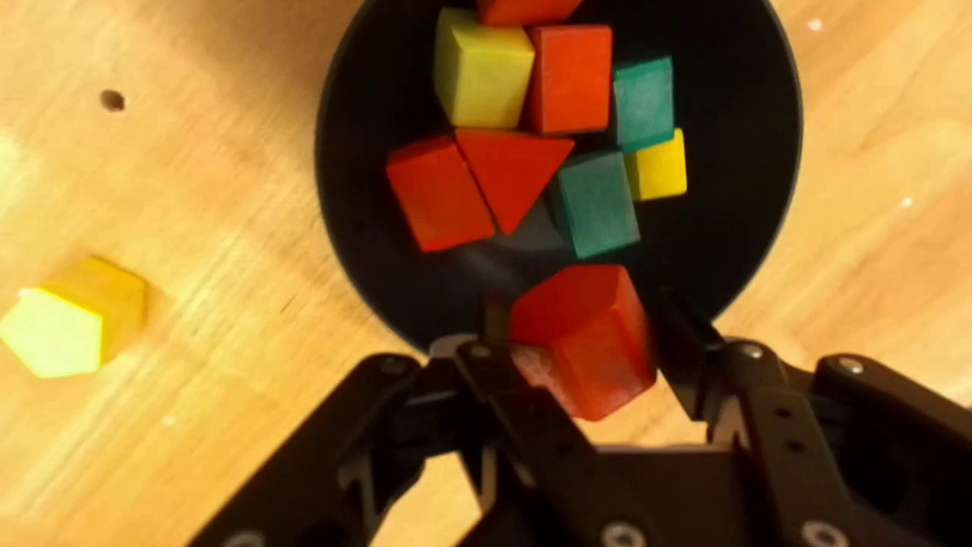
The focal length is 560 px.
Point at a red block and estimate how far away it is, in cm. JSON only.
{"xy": [588, 343], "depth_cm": 14.9}
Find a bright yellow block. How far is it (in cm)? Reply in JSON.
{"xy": [661, 168], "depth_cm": 23.4}
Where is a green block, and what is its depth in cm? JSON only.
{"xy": [644, 102], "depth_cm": 21.7}
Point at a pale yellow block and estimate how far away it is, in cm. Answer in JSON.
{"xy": [484, 71], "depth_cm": 20.0}
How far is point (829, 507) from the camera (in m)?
0.07
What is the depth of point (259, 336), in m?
0.28
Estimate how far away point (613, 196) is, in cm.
22.9
